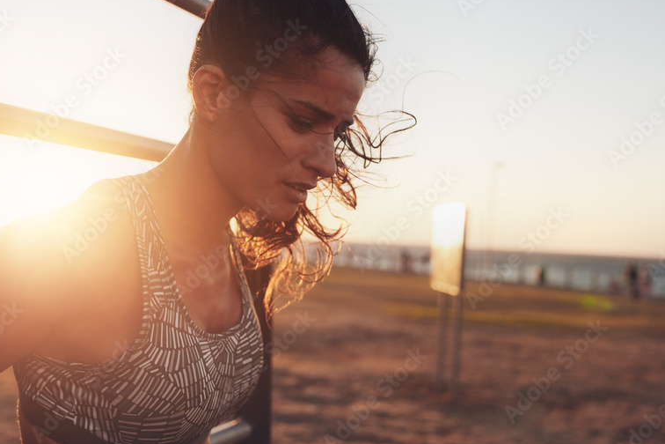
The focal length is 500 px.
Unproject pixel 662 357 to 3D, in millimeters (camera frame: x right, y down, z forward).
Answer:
(6104, 2510, 9522)

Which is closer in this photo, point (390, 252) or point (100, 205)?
point (100, 205)

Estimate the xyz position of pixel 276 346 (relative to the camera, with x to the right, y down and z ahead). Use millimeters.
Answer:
(-1005, 2232, 8858)

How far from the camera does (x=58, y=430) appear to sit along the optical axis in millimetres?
872

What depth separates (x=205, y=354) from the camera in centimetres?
100

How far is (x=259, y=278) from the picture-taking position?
1.47m

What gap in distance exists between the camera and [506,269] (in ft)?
132

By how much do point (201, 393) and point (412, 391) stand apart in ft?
20.7

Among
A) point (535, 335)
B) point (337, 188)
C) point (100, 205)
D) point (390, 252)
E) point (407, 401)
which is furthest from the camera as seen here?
point (390, 252)

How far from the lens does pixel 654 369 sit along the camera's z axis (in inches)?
334

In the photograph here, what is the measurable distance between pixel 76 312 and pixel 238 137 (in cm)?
49

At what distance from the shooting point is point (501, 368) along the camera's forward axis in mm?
8036

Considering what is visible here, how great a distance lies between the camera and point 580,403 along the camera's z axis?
21.3 feet

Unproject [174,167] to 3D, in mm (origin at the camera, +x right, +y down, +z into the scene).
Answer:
(-360, -123, 1133)

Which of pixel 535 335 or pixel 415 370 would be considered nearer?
pixel 415 370

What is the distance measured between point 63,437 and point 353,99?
0.91 meters

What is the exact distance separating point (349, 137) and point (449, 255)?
5862mm

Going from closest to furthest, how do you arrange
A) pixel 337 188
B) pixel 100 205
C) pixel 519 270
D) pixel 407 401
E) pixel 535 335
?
pixel 100 205 < pixel 337 188 < pixel 407 401 < pixel 535 335 < pixel 519 270

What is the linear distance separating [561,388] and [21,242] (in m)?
7.69

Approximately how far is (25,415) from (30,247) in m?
0.36

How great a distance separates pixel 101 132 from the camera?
975mm

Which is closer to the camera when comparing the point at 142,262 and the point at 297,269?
the point at 142,262

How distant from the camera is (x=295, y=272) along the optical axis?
1680mm
